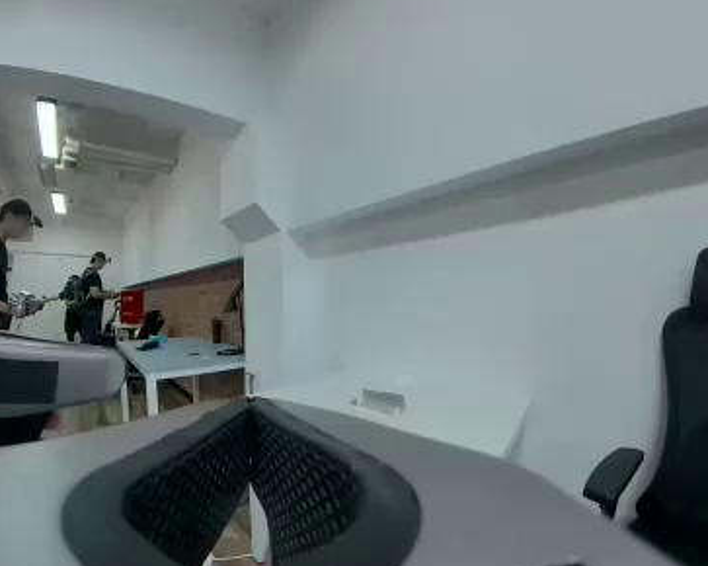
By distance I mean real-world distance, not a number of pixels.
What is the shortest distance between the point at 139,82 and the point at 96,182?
3.411 meters

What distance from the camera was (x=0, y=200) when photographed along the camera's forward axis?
8.337ft

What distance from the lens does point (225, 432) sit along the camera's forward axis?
0.089 metres

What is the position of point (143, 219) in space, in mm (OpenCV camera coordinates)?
(-3133, -931, 3605)

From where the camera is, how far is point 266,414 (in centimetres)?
9.9

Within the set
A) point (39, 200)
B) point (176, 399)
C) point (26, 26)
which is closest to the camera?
point (26, 26)

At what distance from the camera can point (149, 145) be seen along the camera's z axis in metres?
2.681

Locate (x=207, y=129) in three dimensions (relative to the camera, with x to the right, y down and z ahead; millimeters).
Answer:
(-824, -913, 1442)

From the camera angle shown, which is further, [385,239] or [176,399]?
[176,399]

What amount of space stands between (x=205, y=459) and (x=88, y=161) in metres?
3.702

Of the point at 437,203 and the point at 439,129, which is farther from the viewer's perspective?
the point at 437,203

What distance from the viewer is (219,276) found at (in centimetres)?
233.3

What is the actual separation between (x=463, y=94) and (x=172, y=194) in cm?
309.7

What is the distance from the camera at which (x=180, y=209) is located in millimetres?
2622

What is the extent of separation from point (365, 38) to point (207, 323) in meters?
2.468

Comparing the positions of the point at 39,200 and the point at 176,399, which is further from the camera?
the point at 39,200

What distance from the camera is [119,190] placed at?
3468 millimetres

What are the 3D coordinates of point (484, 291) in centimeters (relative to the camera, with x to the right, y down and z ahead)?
(46.9, 3.6, 108.5)

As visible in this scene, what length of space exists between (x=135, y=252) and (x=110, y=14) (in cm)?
397.1

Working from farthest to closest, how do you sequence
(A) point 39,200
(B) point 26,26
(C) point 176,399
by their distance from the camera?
(A) point 39,200
(C) point 176,399
(B) point 26,26

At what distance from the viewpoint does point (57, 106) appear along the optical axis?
1.348m

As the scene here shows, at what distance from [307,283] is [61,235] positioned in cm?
522.2

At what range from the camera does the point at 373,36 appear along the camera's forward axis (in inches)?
43.42
